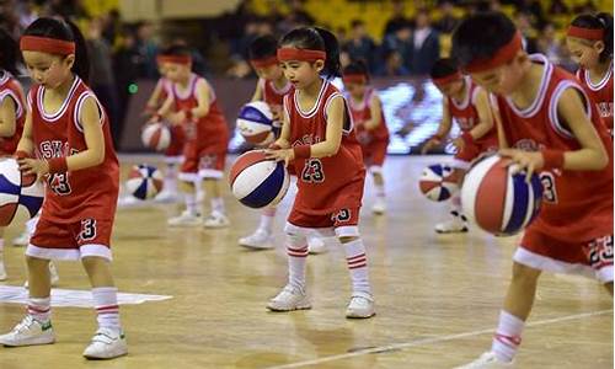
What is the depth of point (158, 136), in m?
12.73
